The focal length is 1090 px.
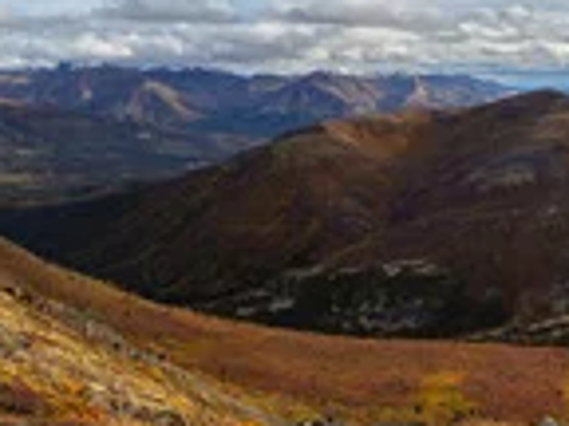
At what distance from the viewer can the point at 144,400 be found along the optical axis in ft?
223

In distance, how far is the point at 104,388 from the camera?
2605 inches

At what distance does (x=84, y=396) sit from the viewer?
5972 centimetres

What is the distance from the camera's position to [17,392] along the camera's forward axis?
1902 inches

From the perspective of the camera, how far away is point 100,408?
5652 cm

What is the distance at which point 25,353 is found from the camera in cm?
6761

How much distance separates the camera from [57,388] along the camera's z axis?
194 ft
